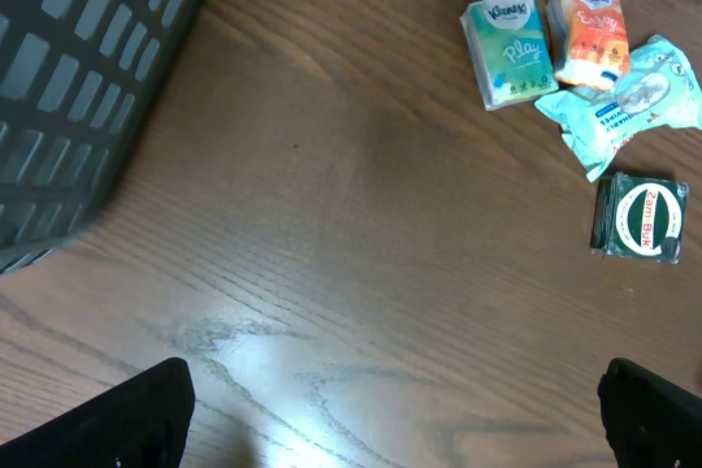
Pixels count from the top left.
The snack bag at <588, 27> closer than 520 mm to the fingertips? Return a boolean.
true

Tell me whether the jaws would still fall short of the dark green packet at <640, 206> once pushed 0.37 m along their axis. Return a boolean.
false

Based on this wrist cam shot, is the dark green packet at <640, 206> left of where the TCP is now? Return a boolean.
false

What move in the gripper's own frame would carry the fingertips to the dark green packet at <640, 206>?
right: 190 mm, then down: 50 mm, then forward: 229 mm

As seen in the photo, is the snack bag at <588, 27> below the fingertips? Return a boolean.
false

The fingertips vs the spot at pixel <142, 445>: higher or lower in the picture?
higher

